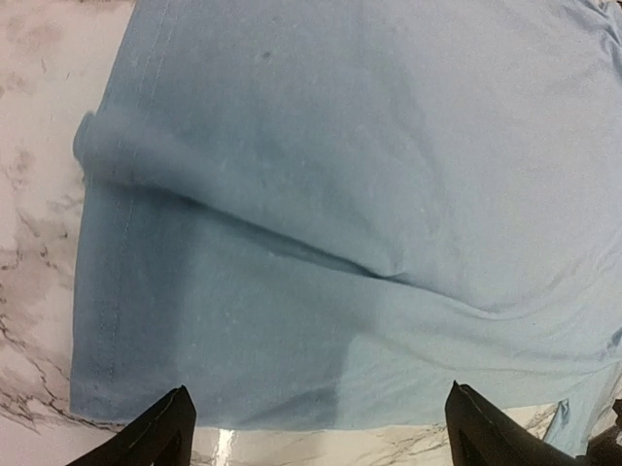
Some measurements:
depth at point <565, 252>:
0.212 meters
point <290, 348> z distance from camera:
0.151 meters
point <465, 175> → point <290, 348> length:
0.133 meters
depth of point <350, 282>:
0.156 meters
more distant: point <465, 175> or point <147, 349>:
point <465, 175>
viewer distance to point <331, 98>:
0.145 meters
